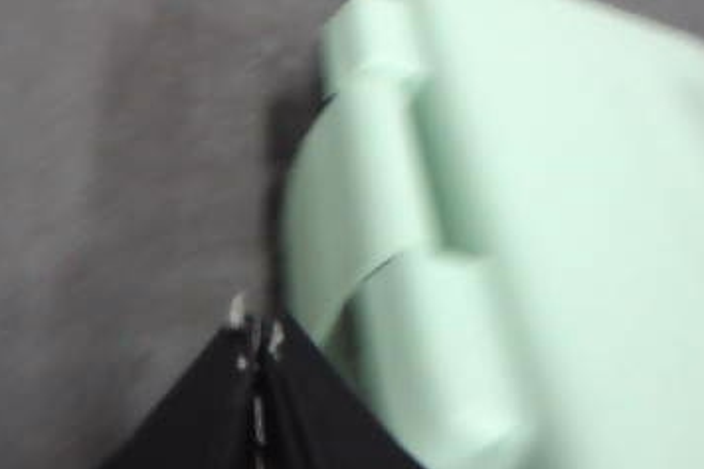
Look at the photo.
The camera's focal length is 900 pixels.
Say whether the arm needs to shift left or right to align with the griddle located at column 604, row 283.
right
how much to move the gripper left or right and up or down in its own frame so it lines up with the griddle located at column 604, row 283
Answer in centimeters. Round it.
right 8 centimeters, down 4 centimeters
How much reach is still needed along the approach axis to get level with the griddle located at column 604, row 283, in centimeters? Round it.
9 centimeters
